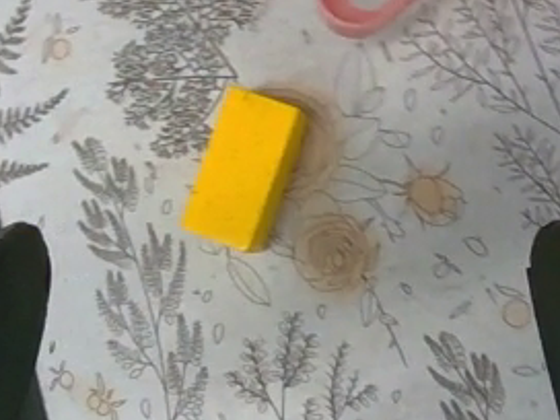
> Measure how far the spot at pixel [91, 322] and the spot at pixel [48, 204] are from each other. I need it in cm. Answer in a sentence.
Between the spot at pixel [91, 322] and the spot at pixel [48, 204], the distance is 4.5 centimetres.
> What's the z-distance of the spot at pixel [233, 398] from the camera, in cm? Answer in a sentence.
The image puts the spot at pixel [233, 398] at a depth of 31.4 centimetres.
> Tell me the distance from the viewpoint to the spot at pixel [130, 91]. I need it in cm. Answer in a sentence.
As far as I can tell, the spot at pixel [130, 91] is 32.3 centimetres from the camera.
